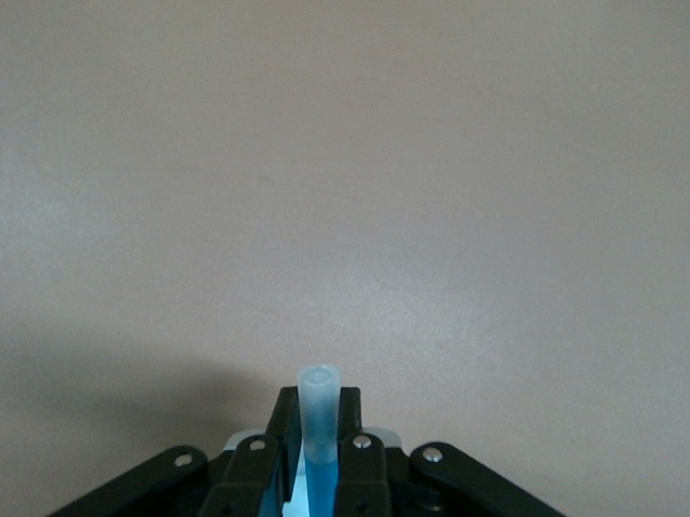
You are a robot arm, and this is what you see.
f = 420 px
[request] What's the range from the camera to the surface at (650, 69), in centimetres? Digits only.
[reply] 35.7
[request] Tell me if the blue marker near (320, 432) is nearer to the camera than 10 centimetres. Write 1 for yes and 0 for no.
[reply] 0
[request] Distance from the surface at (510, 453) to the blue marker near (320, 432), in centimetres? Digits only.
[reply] 18.8
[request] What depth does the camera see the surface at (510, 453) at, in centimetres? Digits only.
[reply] 27.7
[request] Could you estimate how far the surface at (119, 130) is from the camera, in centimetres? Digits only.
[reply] 29.1
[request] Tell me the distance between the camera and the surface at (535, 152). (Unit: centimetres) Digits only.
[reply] 32.6
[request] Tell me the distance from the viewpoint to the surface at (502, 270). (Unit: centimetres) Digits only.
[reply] 30.3
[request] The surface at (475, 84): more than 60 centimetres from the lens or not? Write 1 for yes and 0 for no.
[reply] 0
